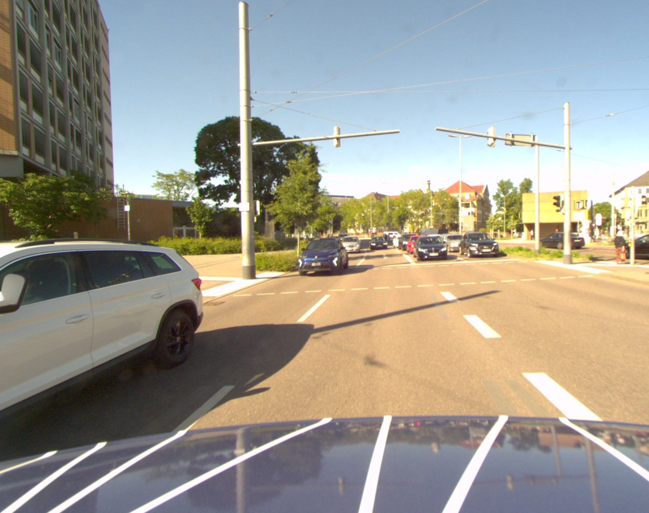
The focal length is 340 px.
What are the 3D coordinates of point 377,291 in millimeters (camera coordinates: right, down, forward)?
(1757, 1103, 10639)

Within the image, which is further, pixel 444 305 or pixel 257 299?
pixel 257 299

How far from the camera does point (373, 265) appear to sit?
63.5 feet

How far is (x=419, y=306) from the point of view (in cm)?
805

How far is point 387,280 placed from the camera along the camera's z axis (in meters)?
12.8

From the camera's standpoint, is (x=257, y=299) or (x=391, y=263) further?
(x=391, y=263)

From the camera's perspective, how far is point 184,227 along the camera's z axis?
125 feet

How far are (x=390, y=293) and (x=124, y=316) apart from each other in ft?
23.8

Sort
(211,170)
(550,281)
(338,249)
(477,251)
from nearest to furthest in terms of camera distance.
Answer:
(550,281)
(338,249)
(477,251)
(211,170)

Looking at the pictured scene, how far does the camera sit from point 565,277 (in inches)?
427

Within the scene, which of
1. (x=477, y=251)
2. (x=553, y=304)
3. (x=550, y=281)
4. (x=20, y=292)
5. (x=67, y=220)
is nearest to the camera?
(x=20, y=292)

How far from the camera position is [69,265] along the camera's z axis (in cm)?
386

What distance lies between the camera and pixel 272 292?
1189 centimetres

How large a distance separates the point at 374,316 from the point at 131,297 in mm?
4531

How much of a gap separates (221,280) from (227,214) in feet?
164

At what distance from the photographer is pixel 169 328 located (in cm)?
486

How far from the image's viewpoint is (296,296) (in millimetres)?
10873

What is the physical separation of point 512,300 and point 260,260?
12403 mm

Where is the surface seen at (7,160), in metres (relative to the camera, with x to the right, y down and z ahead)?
(-22.23, -7.05, 29.44)

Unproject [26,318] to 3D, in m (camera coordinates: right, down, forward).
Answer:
(-2.17, 0.46, 3.08)

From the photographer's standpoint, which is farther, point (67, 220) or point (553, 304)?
point (67, 220)

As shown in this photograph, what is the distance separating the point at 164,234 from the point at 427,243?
26.7 meters

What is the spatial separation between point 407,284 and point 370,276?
2.61m
